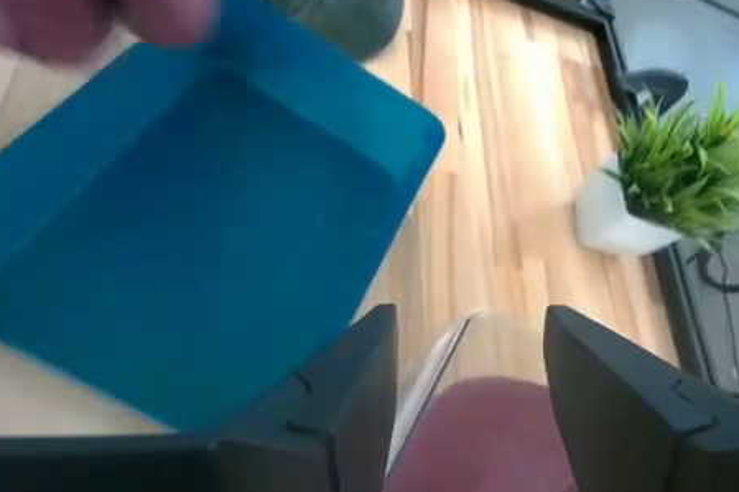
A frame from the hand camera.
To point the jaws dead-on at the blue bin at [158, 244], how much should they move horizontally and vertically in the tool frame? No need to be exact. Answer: 0.18 m left, 0.06 m down
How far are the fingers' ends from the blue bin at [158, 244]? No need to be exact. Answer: 0.28 m
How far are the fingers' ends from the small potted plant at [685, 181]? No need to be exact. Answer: 0.34 m
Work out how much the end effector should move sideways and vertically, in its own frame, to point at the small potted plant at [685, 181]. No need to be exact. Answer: 0.18 m right, 0.05 m down
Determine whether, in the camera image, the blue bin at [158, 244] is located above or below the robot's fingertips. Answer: above
